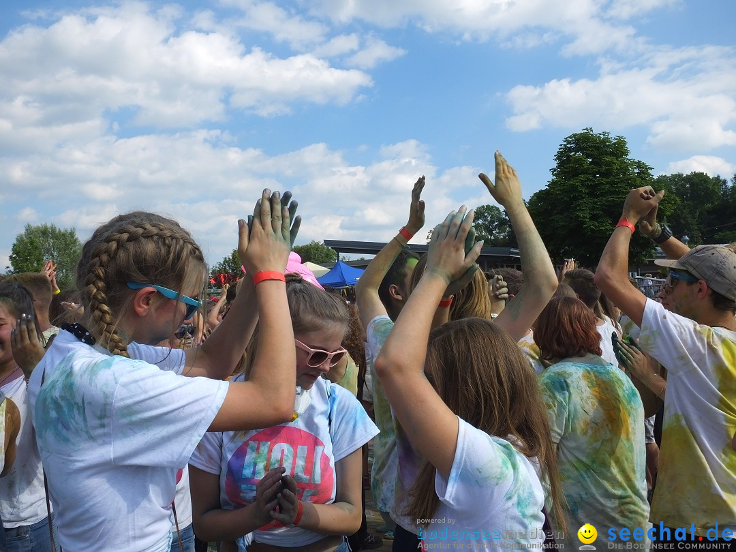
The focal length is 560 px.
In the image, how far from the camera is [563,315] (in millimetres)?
3164

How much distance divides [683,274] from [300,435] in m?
2.31

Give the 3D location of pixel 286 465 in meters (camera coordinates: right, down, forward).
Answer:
(-0.32, 0.74, 2.20)

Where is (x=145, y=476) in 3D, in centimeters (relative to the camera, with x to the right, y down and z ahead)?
(-64, 58, 161)

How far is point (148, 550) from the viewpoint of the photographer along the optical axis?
1.65 m

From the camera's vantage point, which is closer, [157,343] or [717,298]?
[157,343]

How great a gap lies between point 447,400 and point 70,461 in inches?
44.9

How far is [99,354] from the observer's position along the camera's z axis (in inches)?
64.0

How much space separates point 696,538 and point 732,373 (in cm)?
83

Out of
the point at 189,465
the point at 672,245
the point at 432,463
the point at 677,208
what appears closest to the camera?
the point at 432,463

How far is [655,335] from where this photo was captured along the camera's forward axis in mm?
2842

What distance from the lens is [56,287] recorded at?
6.57 metres

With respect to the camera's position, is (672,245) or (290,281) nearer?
(290,281)

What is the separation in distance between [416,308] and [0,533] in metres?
2.61

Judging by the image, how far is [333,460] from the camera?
7.52 ft

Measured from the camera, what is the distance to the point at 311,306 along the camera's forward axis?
2.40 metres

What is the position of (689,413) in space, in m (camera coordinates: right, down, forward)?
(1.66, 0.71, 2.89)

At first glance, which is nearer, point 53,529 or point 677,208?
point 53,529

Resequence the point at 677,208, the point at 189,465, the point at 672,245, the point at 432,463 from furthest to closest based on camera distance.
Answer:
the point at 677,208
the point at 672,245
the point at 189,465
the point at 432,463

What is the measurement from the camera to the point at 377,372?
162 cm

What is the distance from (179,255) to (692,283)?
2728 mm

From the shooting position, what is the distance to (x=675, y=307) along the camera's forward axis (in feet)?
10.5

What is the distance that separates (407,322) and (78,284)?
3.65 feet
